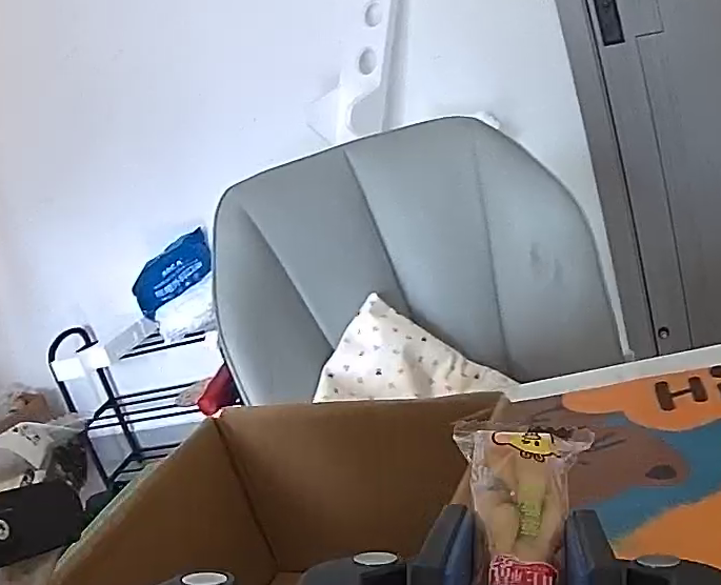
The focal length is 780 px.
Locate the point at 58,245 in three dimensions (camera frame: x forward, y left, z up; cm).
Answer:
(232.0, 94.5, 15.1)

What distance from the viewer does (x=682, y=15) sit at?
1630 mm

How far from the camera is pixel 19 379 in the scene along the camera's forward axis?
8.391 ft

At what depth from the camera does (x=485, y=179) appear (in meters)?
0.956

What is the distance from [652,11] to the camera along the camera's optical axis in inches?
64.95

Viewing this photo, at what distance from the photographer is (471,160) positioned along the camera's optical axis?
0.966 meters

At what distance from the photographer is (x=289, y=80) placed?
6.381 ft

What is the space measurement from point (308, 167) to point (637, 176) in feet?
3.564

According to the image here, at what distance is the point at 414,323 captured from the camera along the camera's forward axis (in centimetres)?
96.8

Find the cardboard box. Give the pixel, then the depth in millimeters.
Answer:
(283,483), 370 millimeters

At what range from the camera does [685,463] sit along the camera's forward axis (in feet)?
1.261

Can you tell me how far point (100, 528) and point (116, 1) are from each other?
6.604 feet

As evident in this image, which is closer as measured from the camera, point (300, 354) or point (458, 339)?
point (300, 354)

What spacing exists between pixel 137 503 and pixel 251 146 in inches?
70.43

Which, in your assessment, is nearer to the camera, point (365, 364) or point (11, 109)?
point (365, 364)

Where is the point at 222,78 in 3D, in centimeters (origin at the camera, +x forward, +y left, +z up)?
(199.5, 37.4, 55.6)

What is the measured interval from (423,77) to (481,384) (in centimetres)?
112.4

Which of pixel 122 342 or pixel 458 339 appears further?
pixel 122 342

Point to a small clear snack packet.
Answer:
(520,545)
